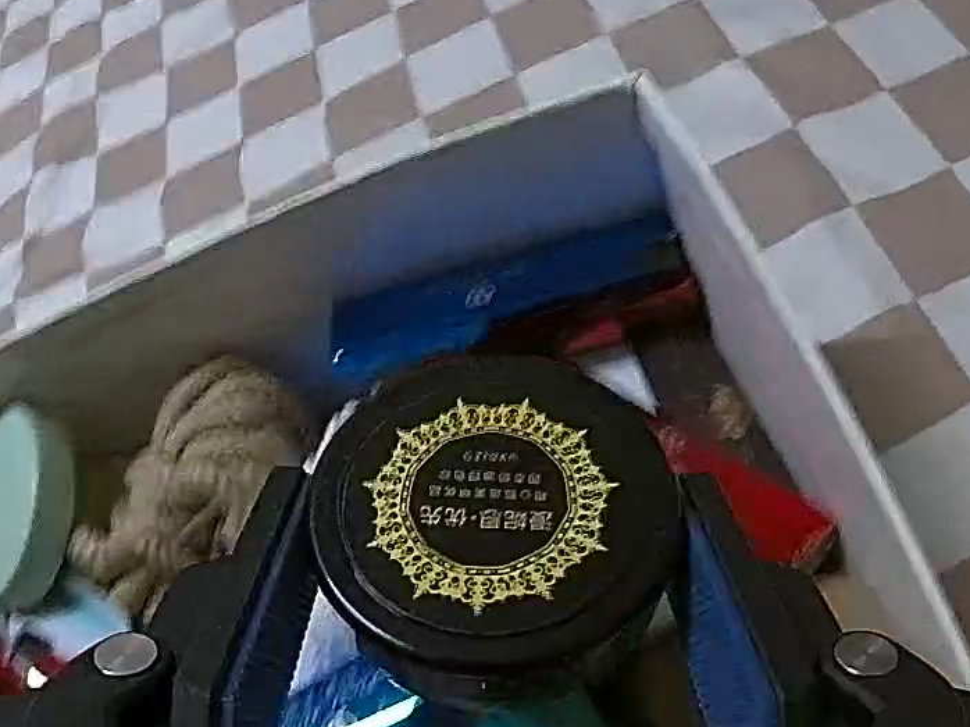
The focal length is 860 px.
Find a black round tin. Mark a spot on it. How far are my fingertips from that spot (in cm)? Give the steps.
Where the fingertips would meet: pixel (503, 511), depth ≈ 12.9 cm
Black round tin: pixel (491, 510), depth ≈ 10.5 cm
Ahead = object depth - fingertip depth = 10.5 - 12.9 = -2.4 cm
Right of the fingertips ≈ -0.2 cm
Down from the fingertips ≈ -0.7 cm
Straight-line distance = √(ahead² + right² + down²) = √((-2.4)² + (-0.2)² + (-0.7)²) = 2.5 cm
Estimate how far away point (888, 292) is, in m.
0.24
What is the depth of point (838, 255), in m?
0.25
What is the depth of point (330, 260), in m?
0.18
